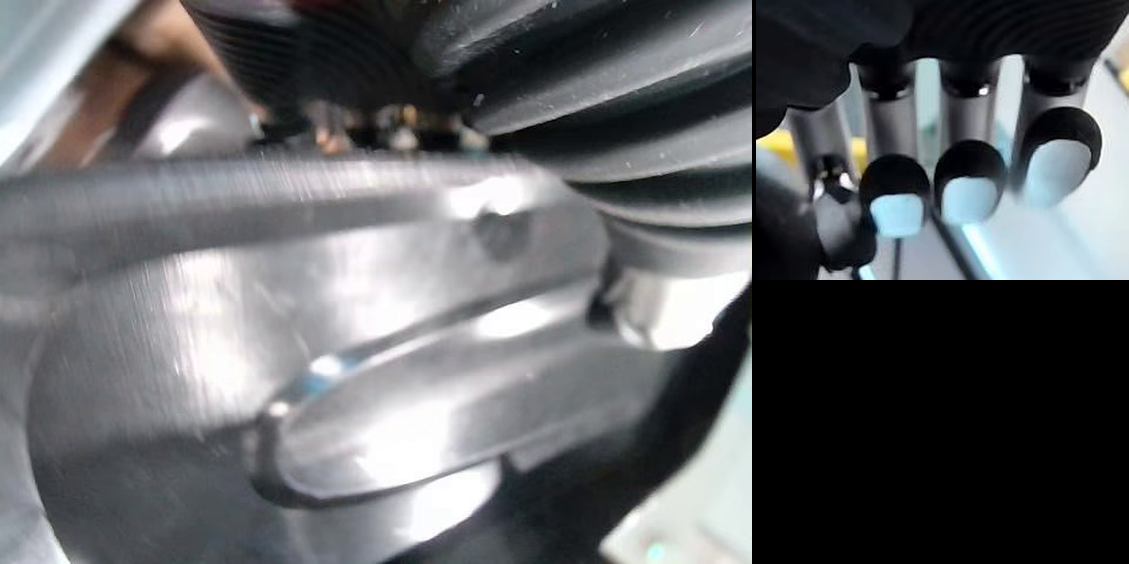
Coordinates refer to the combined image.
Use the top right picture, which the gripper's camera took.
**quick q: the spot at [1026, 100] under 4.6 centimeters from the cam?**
no

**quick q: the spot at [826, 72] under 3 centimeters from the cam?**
no

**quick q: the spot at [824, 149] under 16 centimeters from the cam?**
yes

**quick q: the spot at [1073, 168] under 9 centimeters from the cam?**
no

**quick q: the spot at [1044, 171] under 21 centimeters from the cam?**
yes

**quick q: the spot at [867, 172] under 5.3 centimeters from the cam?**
no

